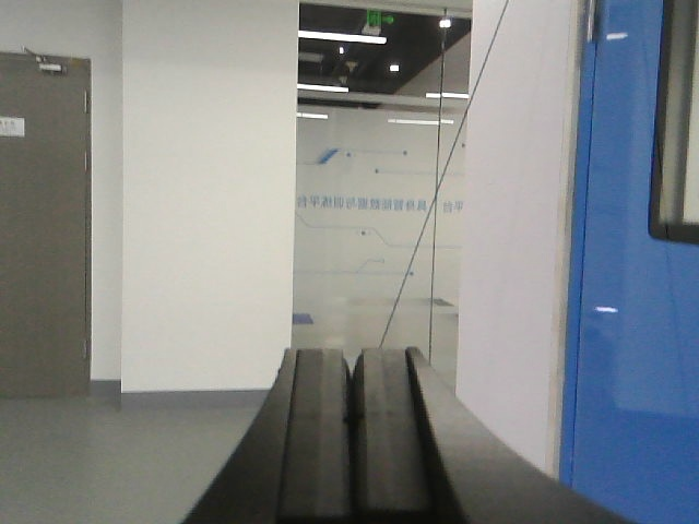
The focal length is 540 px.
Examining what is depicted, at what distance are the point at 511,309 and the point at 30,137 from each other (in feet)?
10.275

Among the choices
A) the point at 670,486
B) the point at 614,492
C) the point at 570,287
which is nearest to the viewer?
the point at 670,486

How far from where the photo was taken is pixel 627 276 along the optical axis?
87.9cm

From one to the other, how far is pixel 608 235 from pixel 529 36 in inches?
24.56

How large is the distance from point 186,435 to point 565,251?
2.348 metres

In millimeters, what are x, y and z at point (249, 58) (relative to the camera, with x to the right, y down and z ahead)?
(-596, -1120, 3271)

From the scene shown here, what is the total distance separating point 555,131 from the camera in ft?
3.616

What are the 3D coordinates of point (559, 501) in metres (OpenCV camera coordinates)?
(0.026, 0.032, 0.067)

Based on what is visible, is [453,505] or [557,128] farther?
[557,128]

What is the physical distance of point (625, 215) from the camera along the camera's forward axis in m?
0.881

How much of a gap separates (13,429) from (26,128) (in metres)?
1.751

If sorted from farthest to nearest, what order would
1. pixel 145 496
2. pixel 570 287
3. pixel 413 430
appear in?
pixel 145 496 > pixel 570 287 > pixel 413 430

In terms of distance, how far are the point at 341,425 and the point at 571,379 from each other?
120.6cm

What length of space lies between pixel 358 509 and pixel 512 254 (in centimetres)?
140.4

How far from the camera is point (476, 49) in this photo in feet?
4.631

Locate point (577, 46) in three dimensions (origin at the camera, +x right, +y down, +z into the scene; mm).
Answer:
(449, -387, 1065)

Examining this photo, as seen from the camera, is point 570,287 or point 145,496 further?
point 145,496

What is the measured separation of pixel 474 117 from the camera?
4.371 ft

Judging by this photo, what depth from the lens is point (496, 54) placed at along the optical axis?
1464 millimetres

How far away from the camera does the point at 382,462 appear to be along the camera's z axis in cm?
8.0

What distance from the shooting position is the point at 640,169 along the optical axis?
832mm

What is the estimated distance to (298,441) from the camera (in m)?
0.083

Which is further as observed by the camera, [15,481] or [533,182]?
[15,481]
